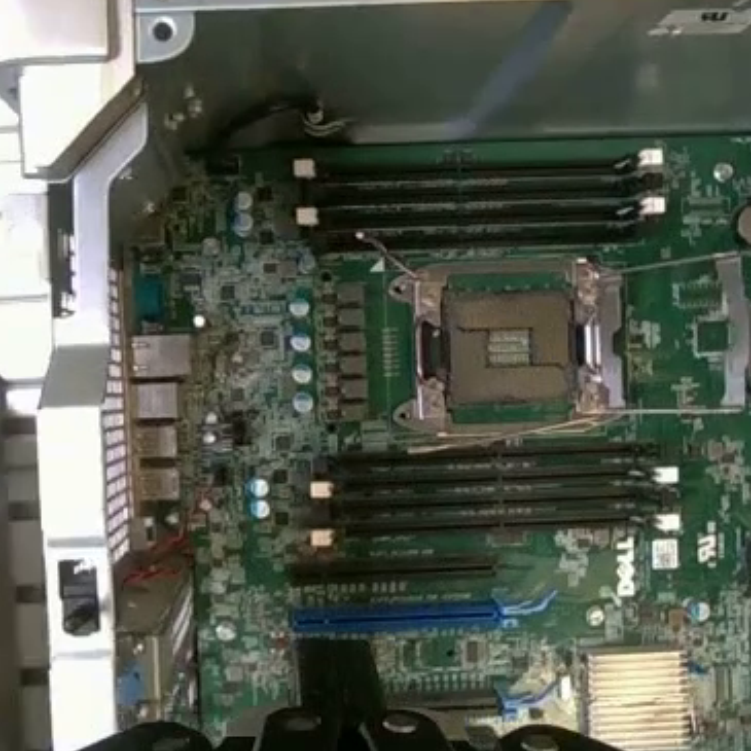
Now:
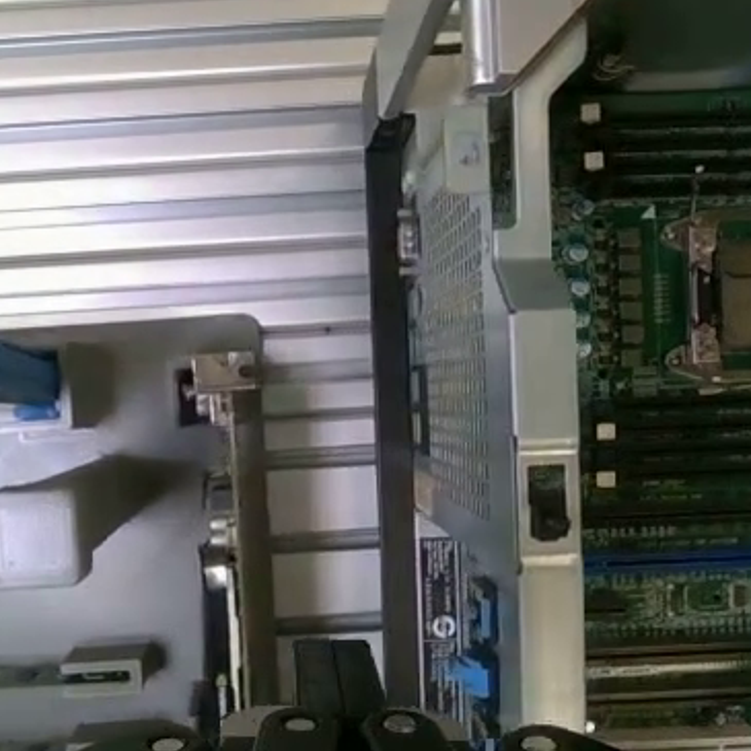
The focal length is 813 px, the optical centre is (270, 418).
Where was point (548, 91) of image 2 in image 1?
[107, 177]
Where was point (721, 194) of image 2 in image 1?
[451, 247]
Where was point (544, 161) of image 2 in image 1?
[102, 250]
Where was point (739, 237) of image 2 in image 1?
[470, 291]
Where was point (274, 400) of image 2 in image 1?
[19, 451]
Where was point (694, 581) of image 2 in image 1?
[427, 637]
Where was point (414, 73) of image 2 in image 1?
hidden
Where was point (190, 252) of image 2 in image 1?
out of view
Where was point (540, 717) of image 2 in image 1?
out of view
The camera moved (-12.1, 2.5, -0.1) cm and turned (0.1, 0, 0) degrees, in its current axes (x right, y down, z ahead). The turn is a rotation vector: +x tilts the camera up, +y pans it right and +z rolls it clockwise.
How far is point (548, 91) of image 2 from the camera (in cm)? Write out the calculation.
Same point in image 1: (107, 177)
Lens distortion: small
Corrected for the turn = (107, 177) rotated by (-0.1, 0, 0) degrees = (107, 179)
Disparity in x = 107 − 548 = -441 px
Pixels from centre = 107 − 270 = -163 px
Depth = (focal length × move right − pixels from centre × move ahead) ÷ disparity = (813 × (-12.1) − (-163) × (-0.1)) ÷ (-441) = (-9837.3 − 16.3) ÷ (-441) = -9853.6 ÷ (-441) = 22.3 cm
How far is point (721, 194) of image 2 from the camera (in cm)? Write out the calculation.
Same point in image 1: (451, 247)
Lens distortion: small
Corrected for the turn = (451, 247) rotated by (-0.1, 0, 0) degrees = (451, 248)
Disparity in x = 451 − 721 = -270 px
Pixels from centre = 451 − 270 = 181 px
Depth = (focal length × move right − pixels from centre × move ahead) ÷ disparity = (813 × (-12.1) − 181 × (-0.1)) ÷ (-270) = (-9837.3 − (-18.1)) ÷ (-270) = -9819.2 ÷ (-270) = 36.4 cm
